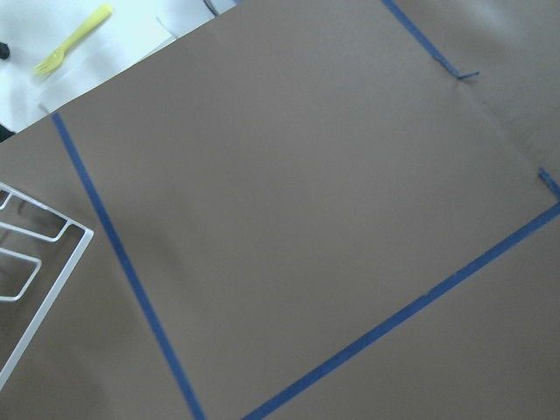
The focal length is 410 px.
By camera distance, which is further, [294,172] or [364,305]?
[294,172]

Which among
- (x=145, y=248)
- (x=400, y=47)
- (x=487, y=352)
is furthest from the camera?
(x=400, y=47)

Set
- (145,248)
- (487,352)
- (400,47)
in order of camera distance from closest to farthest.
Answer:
(487,352), (145,248), (400,47)

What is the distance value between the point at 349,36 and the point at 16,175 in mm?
402

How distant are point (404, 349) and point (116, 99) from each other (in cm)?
40.3

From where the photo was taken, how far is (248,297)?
15.27 inches

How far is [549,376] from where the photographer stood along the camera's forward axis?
1.148 feet

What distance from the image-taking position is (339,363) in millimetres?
365

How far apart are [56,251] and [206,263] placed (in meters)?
0.155

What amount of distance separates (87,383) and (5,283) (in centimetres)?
13.3

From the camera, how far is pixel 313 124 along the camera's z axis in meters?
0.437

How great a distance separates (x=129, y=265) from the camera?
1.329 feet

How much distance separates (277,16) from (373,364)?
1.301 ft

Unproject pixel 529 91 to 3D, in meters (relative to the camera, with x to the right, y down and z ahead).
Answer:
(0.267, -0.130, 0.434)

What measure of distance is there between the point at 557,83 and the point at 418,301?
286mm

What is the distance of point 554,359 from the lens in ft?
1.161

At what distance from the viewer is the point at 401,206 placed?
1.326 feet

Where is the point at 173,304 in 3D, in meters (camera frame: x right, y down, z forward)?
(-0.102, 0.089, 0.391)

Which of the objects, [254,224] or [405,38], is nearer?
[254,224]

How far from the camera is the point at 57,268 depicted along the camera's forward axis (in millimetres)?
408

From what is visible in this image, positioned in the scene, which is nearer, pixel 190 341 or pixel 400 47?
pixel 190 341

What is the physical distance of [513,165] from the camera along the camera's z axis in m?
0.408

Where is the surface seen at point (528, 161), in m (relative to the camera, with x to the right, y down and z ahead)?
(0.249, -0.051, 0.408)
